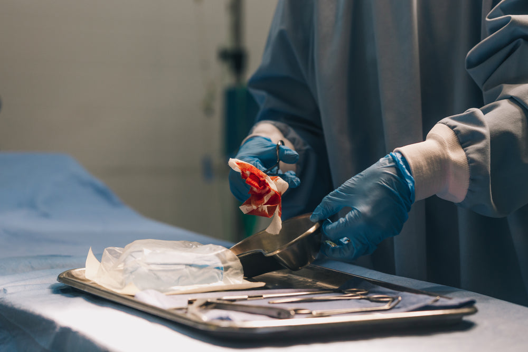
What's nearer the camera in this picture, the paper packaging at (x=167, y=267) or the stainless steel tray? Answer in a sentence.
It's the stainless steel tray.

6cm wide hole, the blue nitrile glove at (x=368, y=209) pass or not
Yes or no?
No.

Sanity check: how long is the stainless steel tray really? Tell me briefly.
Roughly 39.8cm at its longest.

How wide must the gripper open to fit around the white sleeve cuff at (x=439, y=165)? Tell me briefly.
About 8.4cm across.

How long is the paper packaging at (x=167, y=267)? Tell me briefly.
Somewhere around 20.0cm.

